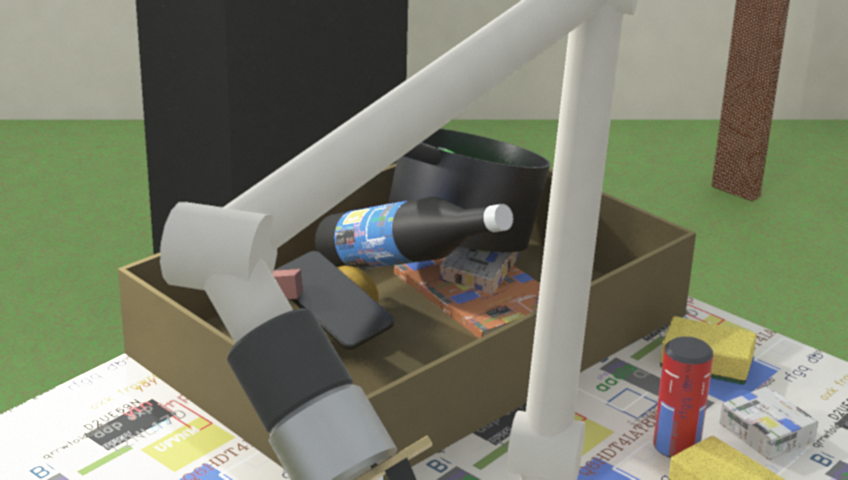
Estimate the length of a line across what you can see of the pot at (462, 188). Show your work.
Actual size ≈ 19.1 cm
Edge pixels: (395, 170), (537, 209)
Size in pixels = √((537 − 395)² + (209 − 170)²) = 147 px
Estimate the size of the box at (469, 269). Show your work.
Actual size ≈ 8.7 cm
Edge pixels: (440, 266), (506, 273)
Size in pixels = √((506 − 440)² + (273 − 266)²) = 66 px
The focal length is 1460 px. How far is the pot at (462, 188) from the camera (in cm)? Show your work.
Distance = focal length × actual size / size in pixels = 1460 × 19.1 / 147 = 189.7 cm
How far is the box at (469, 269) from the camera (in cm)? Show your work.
Distance = focal length × actual size / size in pixels = 1460 × 8.7 / 66 = 192.5 cm
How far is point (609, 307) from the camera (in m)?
1.769
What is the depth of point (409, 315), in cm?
187.9
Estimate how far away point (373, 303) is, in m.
1.761
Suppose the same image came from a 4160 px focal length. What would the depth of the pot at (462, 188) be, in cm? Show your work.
Distance = focal length × actual size / size in pixels = 4160 × 19.1 / 147 = 540.5 cm
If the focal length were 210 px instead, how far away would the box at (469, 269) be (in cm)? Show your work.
Distance = focal length × actual size / size in pixels = 210 × 8.7 / 66 = 27.7 cm
